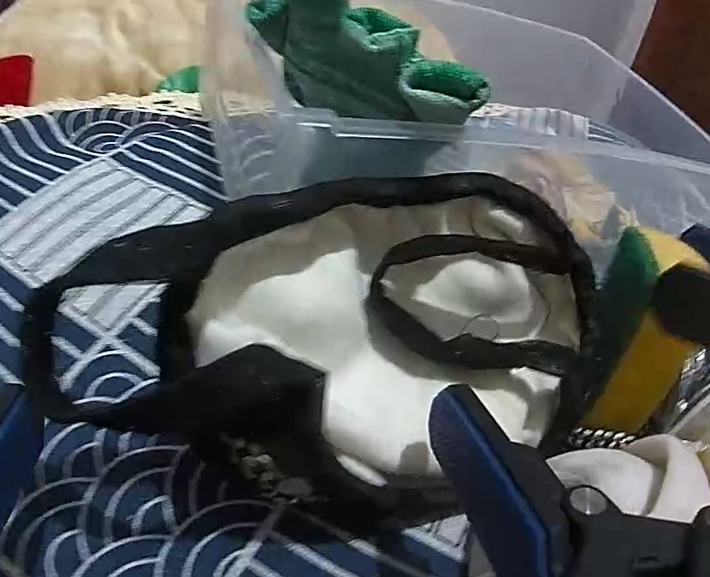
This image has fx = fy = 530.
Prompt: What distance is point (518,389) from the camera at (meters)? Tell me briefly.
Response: From the lens, point (518,389) is about 0.143 meters away.

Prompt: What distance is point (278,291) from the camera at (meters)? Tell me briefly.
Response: From the lens, point (278,291) is about 0.126 meters away.

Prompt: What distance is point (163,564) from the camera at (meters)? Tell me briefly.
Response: From the lens, point (163,564) is about 0.114 meters away.

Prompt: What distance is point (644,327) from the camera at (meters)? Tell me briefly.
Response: From the lens, point (644,327) is about 0.133 meters away.

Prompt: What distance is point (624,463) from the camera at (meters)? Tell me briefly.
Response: From the lens, point (624,463) is about 0.126 meters away.

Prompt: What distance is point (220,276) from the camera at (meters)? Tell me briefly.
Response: From the lens, point (220,276) is about 0.110 meters away.

